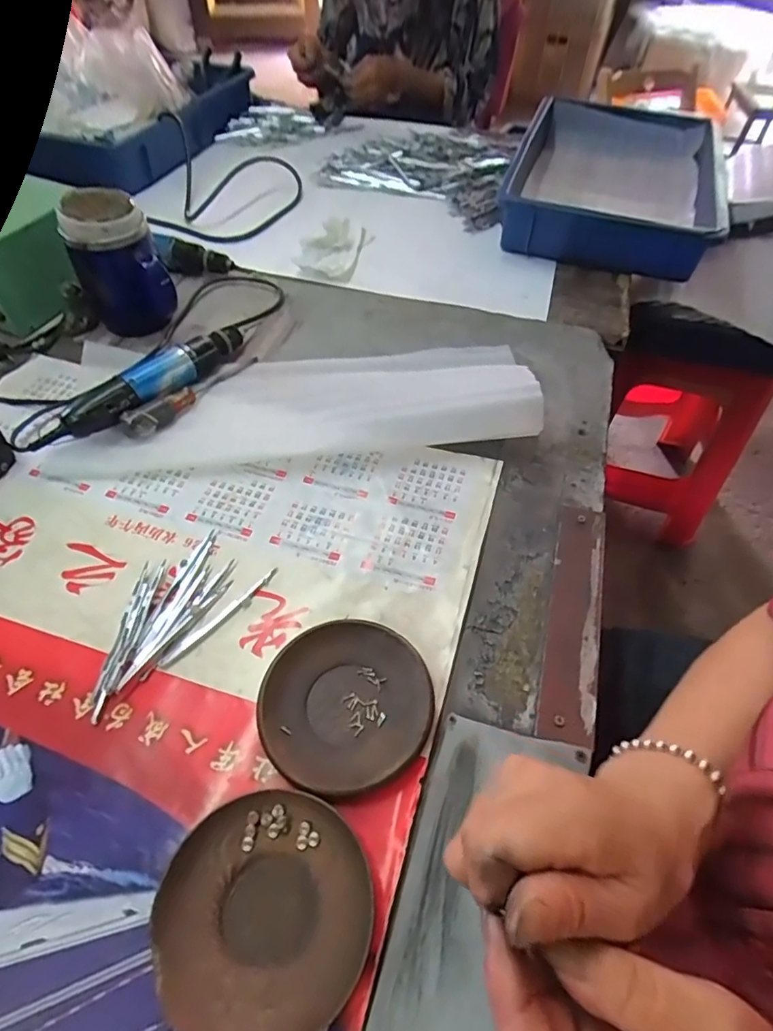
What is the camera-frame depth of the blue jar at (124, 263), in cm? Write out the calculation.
Opposite edges: (85, 188), (148, 335)
Physical size parallel to the image plane ≈ 17.4 cm
Size in pixels = √((148 - 85)² + (335 - 188)²) = 160 px
Focal length ≈ 530 px
Depth = focal length × physical size / size in pixels = 530 × 17.4 / 160 = 57.6 cm
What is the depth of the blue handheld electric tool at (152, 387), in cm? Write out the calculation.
Opposite edges: (61, 425), (242, 332)
Physical size parallel to the image plane ≈ 20.8 cm
Size in pixels = √((242 - 61)² + (425 - 332)²) = 203 px
Depth = focal length × physical size / size in pixels = 530 × 20.8 / 203 = 54.3 cm
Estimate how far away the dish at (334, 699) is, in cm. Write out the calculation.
Opposite edges: (344, 619), (344, 800)
Physical size parallel to the image plane ≈ 12.3 cm
Size in pixels = 800 - 619 = 181 px
Depth = focal length × physical size / size in pixels = 530 × 12.3 / 181 = 36.0 cm
